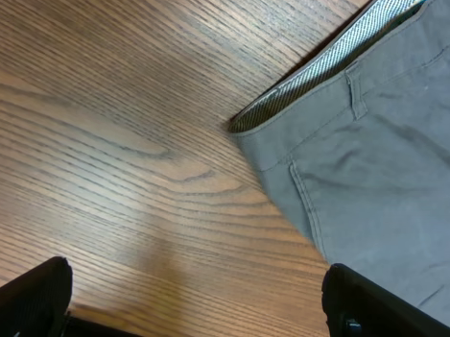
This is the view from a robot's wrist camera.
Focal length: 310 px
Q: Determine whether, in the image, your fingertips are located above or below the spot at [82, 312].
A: Above.
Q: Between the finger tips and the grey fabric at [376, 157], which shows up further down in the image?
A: The finger tips.
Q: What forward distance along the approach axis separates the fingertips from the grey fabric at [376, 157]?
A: 16.3 cm.
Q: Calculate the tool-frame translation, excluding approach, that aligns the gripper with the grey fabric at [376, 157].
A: Right 14.7 cm, down 3.6 cm.
